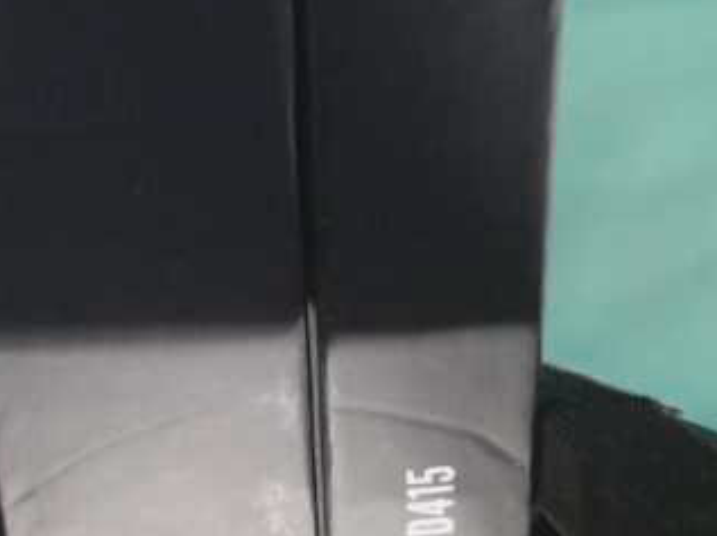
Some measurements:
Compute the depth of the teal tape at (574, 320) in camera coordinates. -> Not in this picture
Let me know whether point (136, 127) is farther from the camera than 20cm. -> No
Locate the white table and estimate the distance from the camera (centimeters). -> Not in view
Where in the image do you see the black rectangular cardboard box, and how far from the camera (in centimeters)? -> (247, 317), 12.6cm
